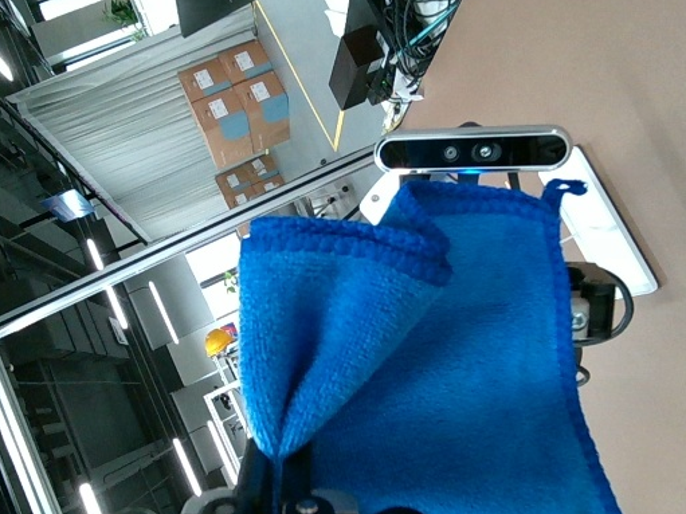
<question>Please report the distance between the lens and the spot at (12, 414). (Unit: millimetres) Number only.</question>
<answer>1158</answer>
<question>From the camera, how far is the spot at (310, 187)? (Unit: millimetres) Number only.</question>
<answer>1312</answer>
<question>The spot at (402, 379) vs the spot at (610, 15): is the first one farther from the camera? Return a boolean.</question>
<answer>false</answer>
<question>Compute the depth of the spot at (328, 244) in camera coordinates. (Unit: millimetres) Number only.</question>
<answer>150</answer>
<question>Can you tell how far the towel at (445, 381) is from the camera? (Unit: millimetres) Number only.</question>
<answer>164</answer>
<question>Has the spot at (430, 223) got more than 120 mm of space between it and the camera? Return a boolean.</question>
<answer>true</answer>
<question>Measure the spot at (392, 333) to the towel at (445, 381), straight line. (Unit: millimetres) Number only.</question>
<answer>29</answer>
